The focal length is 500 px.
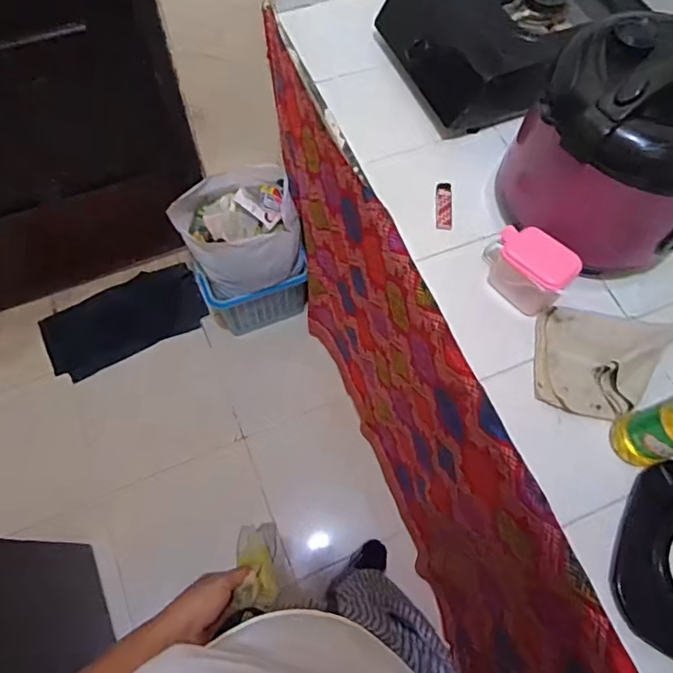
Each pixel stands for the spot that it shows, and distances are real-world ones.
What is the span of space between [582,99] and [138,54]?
110.7 centimetres

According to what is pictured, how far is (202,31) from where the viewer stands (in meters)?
0.945

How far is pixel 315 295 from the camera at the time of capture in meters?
1.303

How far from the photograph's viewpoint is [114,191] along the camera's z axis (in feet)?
4.651

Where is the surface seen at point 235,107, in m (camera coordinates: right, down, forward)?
(-0.220, -0.496, 1.088)

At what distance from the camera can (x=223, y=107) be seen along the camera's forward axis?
1.079 m

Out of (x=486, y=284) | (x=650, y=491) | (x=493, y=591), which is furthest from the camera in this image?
(x=493, y=591)

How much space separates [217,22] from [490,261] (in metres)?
0.695

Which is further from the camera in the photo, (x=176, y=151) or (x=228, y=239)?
(x=176, y=151)

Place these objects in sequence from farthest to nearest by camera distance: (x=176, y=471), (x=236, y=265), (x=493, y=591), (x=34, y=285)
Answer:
(x=176, y=471) → (x=34, y=285) → (x=236, y=265) → (x=493, y=591)

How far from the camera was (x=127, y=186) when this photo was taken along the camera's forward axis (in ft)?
4.694

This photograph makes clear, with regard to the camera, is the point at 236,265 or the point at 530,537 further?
the point at 236,265

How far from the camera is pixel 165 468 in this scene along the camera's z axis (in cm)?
166.7

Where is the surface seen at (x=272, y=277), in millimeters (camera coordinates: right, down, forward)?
(-161, -147, 1252)

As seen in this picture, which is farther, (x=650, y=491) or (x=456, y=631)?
(x=456, y=631)

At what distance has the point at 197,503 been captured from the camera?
168.2 cm

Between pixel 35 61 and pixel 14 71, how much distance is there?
5.0cm

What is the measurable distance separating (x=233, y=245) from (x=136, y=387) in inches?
28.83

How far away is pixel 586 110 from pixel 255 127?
2.534 ft

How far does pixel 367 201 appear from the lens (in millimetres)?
795

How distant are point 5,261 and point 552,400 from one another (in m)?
1.358

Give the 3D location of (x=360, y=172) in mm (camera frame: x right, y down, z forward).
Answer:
(37, -261, 797)

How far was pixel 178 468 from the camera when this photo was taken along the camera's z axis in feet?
5.507
